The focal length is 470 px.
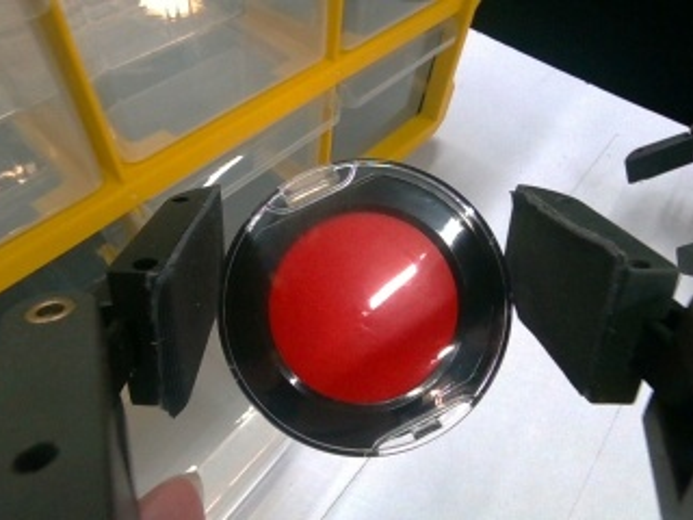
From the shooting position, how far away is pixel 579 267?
0.270ft

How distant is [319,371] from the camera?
8.6 cm

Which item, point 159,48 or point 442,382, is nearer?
point 442,382

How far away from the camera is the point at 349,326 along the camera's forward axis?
8.7cm

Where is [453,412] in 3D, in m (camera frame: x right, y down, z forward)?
(0.020, 0.028, 0.088)

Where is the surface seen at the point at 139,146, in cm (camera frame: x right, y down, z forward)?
(-7.7, -4.3, 17.4)

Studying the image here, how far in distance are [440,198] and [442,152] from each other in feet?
1.019

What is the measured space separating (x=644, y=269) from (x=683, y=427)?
0.90 inches

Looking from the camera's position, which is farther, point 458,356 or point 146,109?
point 146,109

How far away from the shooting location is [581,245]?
8.2cm

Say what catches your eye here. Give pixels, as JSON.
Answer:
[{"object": "round red-centred clear-lidded case", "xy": [367, 306]}]

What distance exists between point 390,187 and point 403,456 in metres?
0.190

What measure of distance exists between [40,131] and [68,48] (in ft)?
0.094

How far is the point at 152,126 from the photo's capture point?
17.4cm

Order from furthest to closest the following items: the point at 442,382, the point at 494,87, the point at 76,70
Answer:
the point at 494,87
the point at 76,70
the point at 442,382

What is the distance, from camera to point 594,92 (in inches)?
18.17

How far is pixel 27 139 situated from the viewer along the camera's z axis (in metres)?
0.142

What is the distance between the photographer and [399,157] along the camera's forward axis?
350mm
